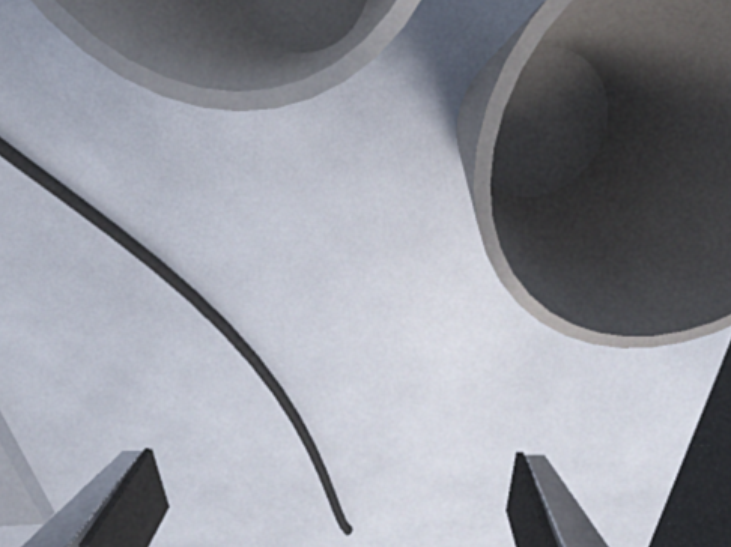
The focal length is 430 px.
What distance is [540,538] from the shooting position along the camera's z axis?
6.3 centimetres

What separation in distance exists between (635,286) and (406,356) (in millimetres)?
107

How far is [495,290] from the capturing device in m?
0.181

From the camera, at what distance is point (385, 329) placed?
18.9cm

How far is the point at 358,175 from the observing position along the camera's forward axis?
163mm

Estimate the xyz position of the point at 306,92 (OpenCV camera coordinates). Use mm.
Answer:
(-10, -30, 73)

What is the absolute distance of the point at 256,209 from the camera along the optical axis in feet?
0.555

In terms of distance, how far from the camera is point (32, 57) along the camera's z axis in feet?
0.495

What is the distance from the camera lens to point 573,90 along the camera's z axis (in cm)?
14.7

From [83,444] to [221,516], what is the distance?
80 millimetres

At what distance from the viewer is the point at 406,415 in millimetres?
208

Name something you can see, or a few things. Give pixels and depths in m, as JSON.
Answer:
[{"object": "cup", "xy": [674, 134], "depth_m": 0.122}]

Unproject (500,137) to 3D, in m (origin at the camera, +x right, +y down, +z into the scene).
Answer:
(0.048, -0.048, 0.153)

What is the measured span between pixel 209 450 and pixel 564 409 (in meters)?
0.178

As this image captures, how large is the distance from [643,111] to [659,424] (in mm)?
160
